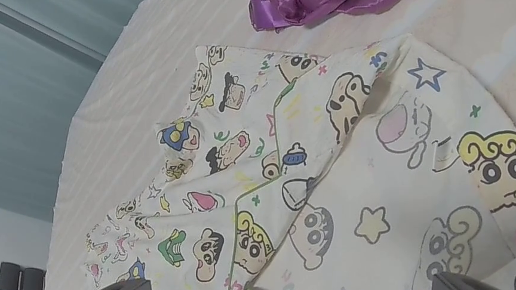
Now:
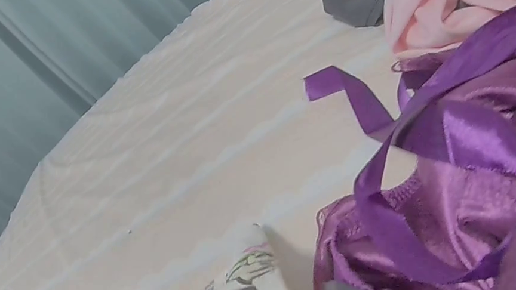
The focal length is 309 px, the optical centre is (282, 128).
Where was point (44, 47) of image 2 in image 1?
[47, 22]
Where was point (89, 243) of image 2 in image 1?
[148, 95]
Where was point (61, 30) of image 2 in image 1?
[58, 3]
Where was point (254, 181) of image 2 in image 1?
[229, 11]
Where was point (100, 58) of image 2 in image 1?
[97, 18]
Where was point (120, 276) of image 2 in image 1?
[175, 84]
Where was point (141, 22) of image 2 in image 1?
out of view
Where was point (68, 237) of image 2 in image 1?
[130, 108]
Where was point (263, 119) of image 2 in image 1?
out of view
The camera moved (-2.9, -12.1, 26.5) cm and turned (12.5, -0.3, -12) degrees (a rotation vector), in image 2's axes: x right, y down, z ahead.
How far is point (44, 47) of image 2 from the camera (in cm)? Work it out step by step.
Same point in image 1: (47, 22)
Lens distortion: too large to triangulate
Depth ≈ 108.7 cm
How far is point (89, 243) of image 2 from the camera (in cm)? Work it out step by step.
Same point in image 1: (148, 95)
Lens distortion: too large to triangulate
Depth ≈ 29.8 cm
